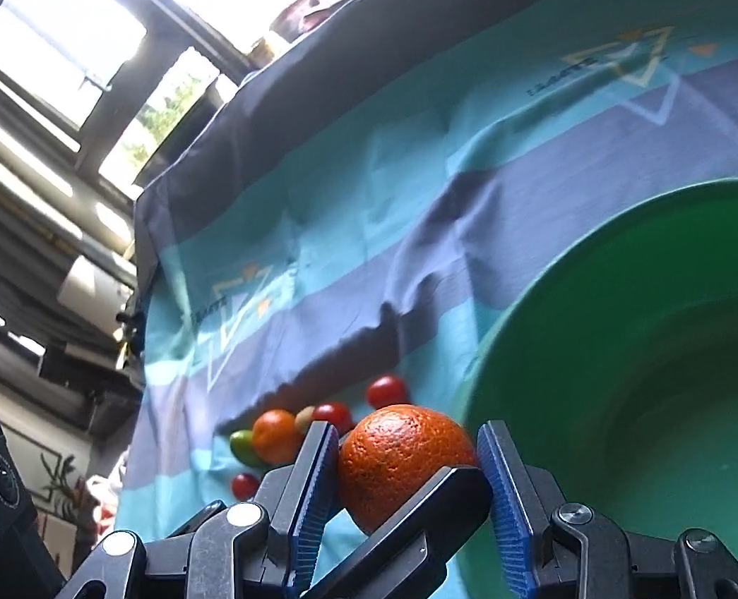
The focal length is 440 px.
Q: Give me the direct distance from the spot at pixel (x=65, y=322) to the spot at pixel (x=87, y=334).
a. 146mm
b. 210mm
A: a
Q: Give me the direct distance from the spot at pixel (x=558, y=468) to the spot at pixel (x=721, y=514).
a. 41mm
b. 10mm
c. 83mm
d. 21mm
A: c
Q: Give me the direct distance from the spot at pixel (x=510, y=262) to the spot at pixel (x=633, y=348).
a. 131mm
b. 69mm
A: a
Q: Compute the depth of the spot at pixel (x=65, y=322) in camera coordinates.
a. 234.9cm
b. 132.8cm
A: b
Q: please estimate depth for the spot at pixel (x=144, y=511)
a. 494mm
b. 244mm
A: a
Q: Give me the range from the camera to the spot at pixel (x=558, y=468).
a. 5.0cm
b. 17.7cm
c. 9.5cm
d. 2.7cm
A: b
